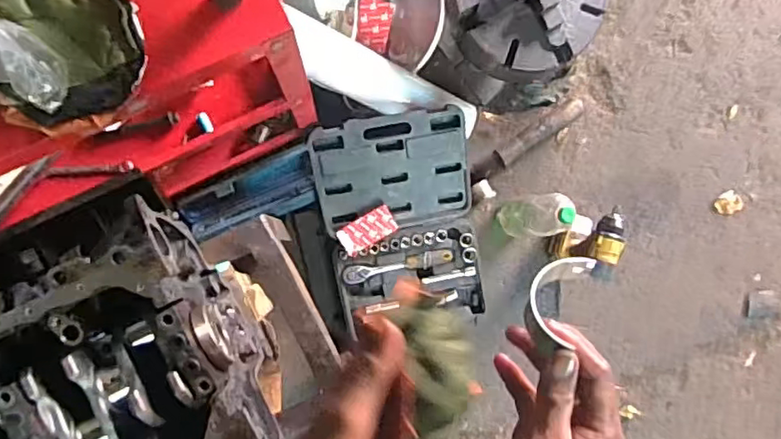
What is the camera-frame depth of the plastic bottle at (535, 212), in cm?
121.4
